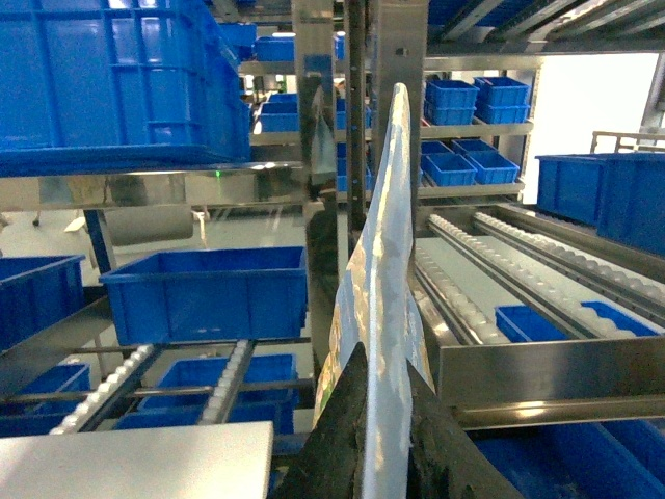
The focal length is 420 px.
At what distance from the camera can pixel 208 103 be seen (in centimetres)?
45.8

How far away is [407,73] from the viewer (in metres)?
0.43

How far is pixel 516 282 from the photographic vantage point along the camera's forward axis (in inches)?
29.45

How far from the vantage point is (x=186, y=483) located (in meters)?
0.48

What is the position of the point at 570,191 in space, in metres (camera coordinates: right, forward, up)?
(0.601, 1.081, 0.177)

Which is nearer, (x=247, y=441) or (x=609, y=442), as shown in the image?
(x=247, y=441)

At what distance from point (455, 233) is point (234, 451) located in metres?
0.76

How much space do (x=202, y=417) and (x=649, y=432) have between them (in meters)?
0.84

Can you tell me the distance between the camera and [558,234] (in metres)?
1.02

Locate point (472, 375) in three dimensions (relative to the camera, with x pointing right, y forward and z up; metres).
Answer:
(0.136, 0.431, -0.122)

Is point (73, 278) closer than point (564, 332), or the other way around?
point (564, 332)

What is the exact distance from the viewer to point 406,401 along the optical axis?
7.7 centimetres

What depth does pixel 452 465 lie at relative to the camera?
0.210ft

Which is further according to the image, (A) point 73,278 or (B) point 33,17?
(A) point 73,278

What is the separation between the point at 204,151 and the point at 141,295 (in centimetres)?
59.3

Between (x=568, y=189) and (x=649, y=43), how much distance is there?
1.421ft

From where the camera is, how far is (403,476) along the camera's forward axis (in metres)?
0.07
